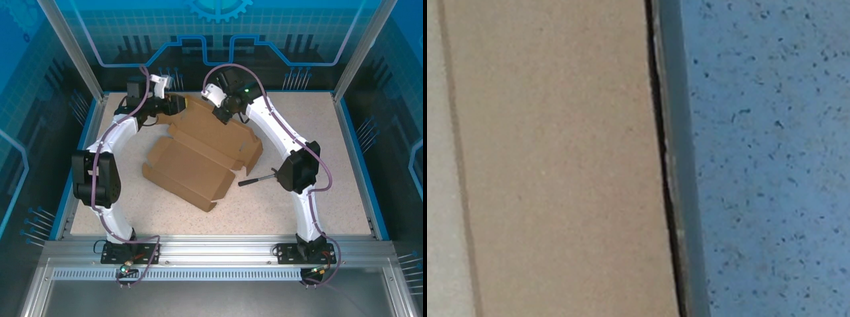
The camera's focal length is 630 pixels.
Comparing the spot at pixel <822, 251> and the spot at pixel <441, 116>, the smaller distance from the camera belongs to the spot at pixel <441, 116>.
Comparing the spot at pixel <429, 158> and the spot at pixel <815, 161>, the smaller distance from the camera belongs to the spot at pixel <429, 158>.
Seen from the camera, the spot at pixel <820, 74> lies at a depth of 326 millimetres.
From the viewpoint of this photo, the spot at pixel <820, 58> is 329 millimetres away.
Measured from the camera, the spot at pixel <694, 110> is 313 millimetres away.
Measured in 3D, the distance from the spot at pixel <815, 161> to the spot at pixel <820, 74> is 47 millimetres.
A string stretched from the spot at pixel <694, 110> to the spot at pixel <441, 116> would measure 117 millimetres.
